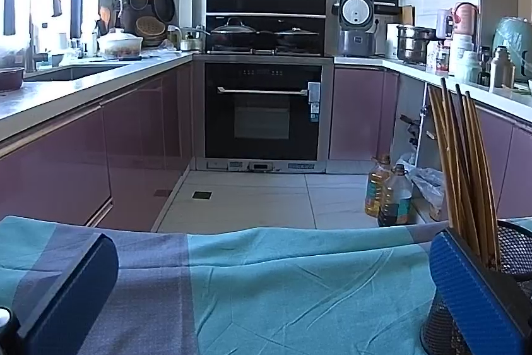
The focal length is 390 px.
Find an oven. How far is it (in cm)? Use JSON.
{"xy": [263, 114], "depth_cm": 259.7}
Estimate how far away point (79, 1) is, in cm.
217.4
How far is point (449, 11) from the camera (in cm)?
193.3
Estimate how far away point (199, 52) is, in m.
2.552
